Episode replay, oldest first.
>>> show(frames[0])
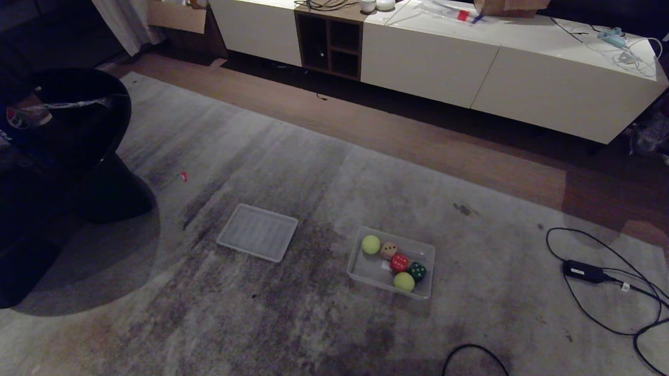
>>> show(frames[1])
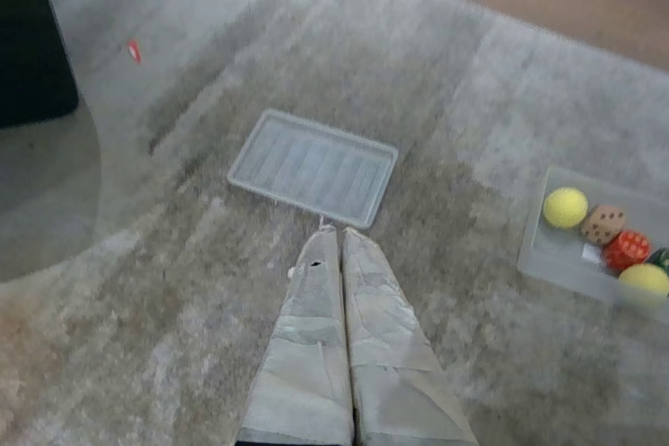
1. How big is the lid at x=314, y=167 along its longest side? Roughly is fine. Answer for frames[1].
approx. 273 millimetres
